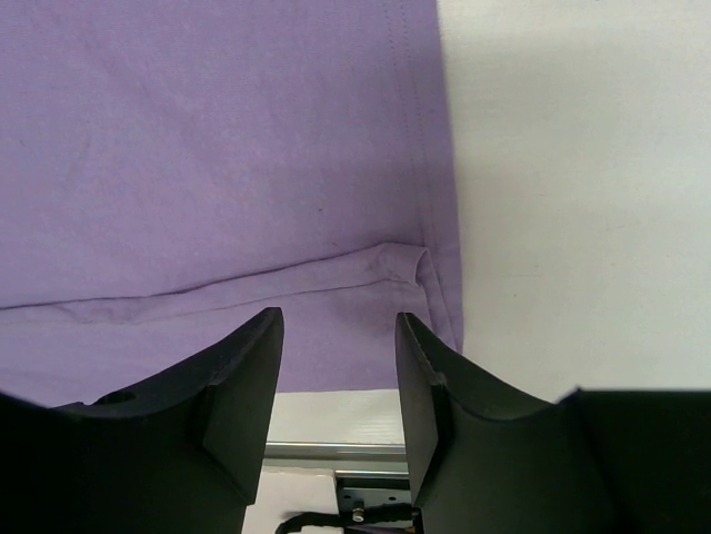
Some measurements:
depth at the surface at 97,480 (centimetres): 5.0
the surface at 191,346 depth value (centimetres): 29.6
depth of the surface at 570,490 (centimetres): 3.9
camera-to-surface at 323,284 distance (centimetres): 25.7
